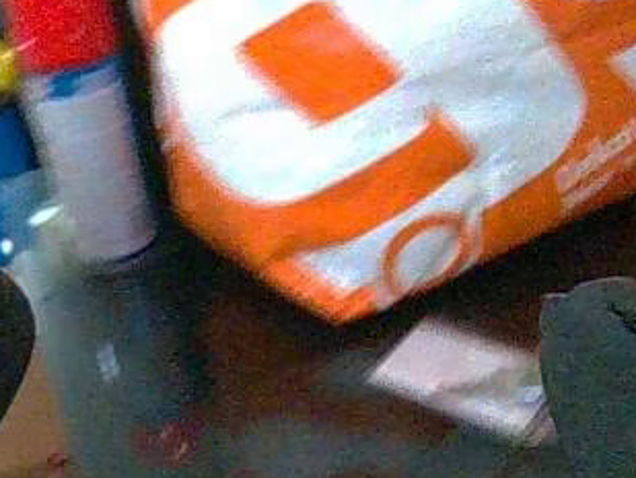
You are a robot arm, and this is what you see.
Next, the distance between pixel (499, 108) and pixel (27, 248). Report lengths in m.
0.361 m
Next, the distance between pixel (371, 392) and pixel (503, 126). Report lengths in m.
0.170 m
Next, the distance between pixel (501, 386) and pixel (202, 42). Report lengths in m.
0.242 m
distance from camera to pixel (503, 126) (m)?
0.499 m
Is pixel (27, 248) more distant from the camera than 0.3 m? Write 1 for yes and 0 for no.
1
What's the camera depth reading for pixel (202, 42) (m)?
0.456 m
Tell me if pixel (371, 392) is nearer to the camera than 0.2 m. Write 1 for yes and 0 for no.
0
